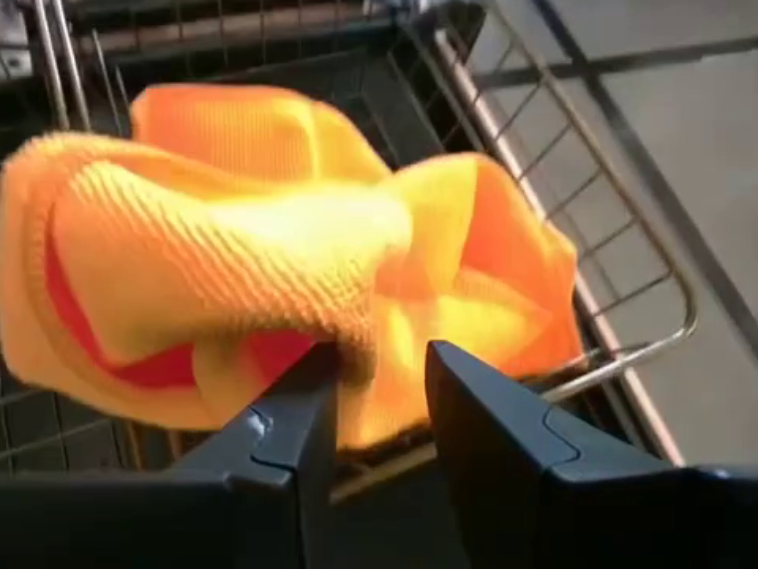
Left or right of the gripper: the orange-yellow microfiber towel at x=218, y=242? Use a full sentence.

With the gripper as reference, the orange-yellow microfiber towel sits to the left.

Vertical misalignment, gripper frame, to the orange-yellow microfiber towel: how much and which way? Use a full sentence.

For the arm to point straight at the orange-yellow microfiber towel, its up/down shift in the gripper's own frame is 1.1in up.

